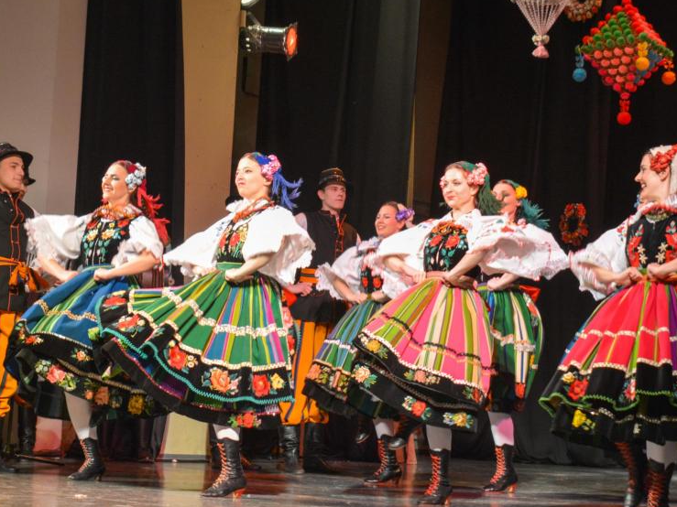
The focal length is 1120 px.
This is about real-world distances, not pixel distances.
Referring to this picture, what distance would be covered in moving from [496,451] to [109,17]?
319cm

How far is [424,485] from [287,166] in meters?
2.81

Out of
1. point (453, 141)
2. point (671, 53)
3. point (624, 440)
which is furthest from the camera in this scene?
point (453, 141)

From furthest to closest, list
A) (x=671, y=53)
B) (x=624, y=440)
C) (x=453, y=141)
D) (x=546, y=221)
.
1. (x=453, y=141)
2. (x=671, y=53)
3. (x=546, y=221)
4. (x=624, y=440)

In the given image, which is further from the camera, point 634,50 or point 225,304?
point 634,50

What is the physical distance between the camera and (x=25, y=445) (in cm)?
606

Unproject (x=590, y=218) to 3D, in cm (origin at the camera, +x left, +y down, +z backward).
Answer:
(-168, -24, -752)

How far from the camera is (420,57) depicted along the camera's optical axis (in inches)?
352

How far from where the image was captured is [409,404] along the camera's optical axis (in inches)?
169

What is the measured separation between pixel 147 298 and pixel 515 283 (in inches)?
73.6

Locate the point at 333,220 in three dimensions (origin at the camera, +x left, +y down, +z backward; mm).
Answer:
(26, -193, -6455)

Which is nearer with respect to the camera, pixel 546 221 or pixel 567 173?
pixel 546 221

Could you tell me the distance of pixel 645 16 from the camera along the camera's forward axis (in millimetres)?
7645

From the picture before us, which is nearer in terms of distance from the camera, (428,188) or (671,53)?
(671,53)

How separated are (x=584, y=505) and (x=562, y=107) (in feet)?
12.1

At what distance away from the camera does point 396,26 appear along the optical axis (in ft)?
22.8

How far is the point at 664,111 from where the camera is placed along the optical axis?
24.7 feet

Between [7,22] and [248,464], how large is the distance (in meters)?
2.75

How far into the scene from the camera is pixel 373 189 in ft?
22.7

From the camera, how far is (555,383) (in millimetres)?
4217

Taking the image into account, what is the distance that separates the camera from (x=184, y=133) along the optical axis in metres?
6.33

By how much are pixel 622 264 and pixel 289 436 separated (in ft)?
7.56

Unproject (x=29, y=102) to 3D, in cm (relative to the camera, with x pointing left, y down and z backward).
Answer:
(170, -83, -615)
